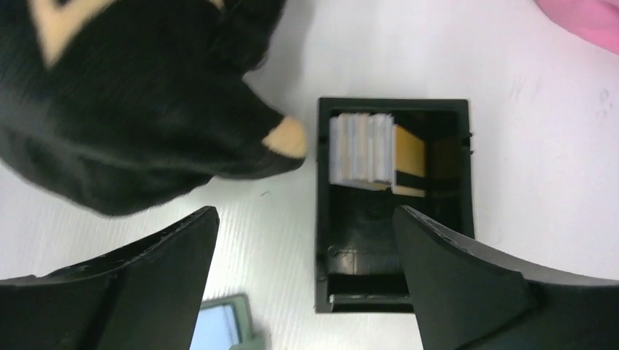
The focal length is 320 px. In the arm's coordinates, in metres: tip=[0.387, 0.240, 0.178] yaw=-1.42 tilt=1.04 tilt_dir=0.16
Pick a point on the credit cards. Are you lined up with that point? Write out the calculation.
Credit cards: at (362, 150)
Where the gripper would land if it went straight down: (308, 217)
Offset right in the image ≈ 0.043 m
Offset up in the image ≈ 0.051 m
Image right, in the arm's axes = (cos(yaw), sin(yaw)) = (cos(-1.42), sin(-1.42)) = (0.150, -0.989)
Image up, in the arm's axes = (-sin(yaw), cos(yaw)) = (0.989, 0.150)
Move = offset right * image right + offset up * image up = 0.043 * (0.150, -0.989) + 0.051 * (0.989, 0.150) = (0.057, -0.035) m
Target = tip + move = (0.387, 0.240) + (0.057, -0.035) = (0.444, 0.205) m
Distance to move = sqrt(0.057^2 + (-0.035)^2) = 0.067 m
Lined up (within 0.02 m)? 0.067 >= 0.02, so no
